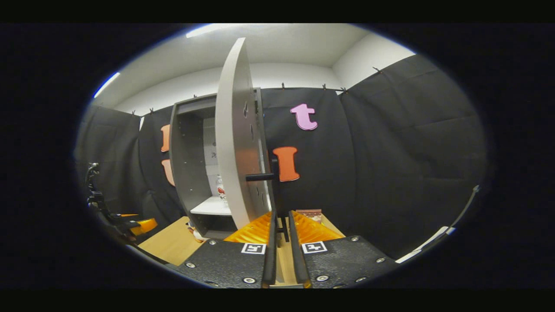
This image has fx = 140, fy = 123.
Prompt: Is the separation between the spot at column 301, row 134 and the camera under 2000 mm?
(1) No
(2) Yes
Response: 2

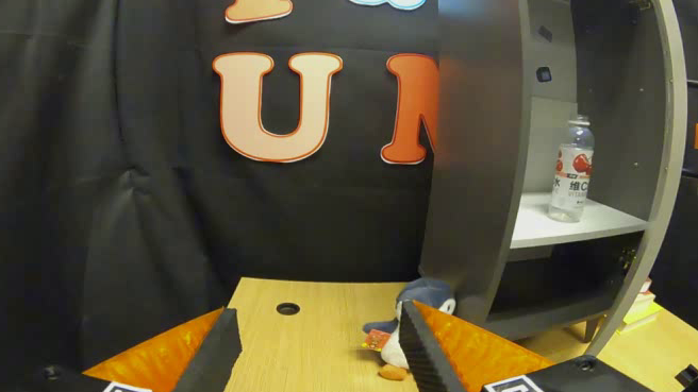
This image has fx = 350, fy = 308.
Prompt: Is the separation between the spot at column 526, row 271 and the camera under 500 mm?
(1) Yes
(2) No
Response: 2

